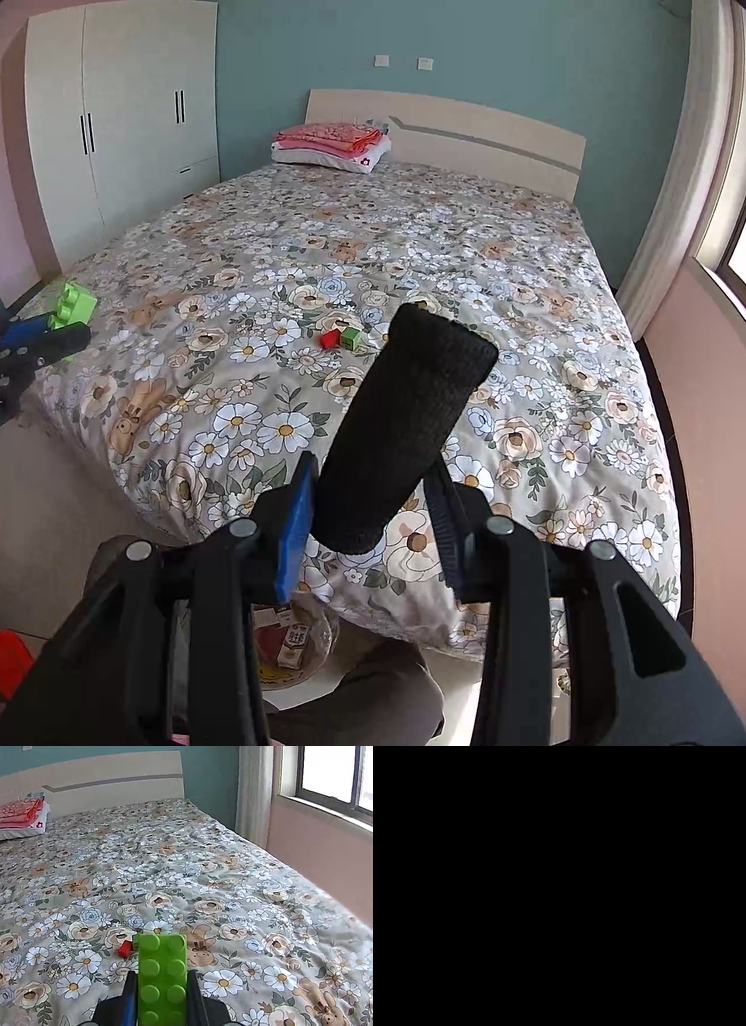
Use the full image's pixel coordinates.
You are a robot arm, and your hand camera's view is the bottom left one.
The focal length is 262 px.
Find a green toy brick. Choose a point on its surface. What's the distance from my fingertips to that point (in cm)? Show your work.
Where the fingertips would meet: at (163, 984), depth ≈ 13.1 cm
Green toy brick: at (162, 980), depth ≈ 10.8 cm
Ahead = object depth - fingertip depth = 10.8 - 13.1 = -2.3 cm
Right of the fingertips ≈ 0.0 cm
Down from the fingertips ≈ -0.8 cm
Straight-line distance = sqrt(ahead^2 + right^2 + down^2) = sqrt((-2.3)^2 + 0.0^2 + (-0.8)^2) = 2.4 cm
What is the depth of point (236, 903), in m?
0.784
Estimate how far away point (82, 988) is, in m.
0.534
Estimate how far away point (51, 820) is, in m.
1.941
